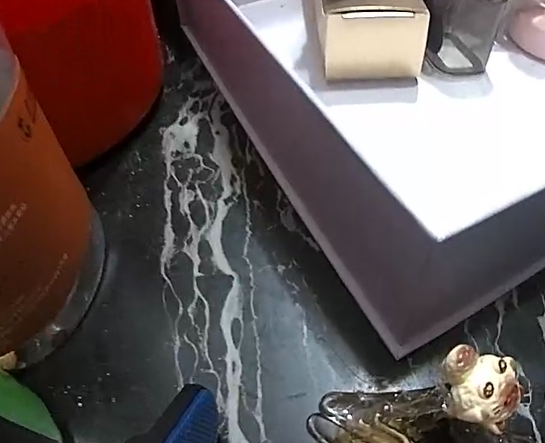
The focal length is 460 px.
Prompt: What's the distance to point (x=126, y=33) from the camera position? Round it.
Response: About 17 centimeters

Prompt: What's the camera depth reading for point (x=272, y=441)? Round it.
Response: About 12 centimeters

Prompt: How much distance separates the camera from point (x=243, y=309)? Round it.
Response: About 14 centimeters

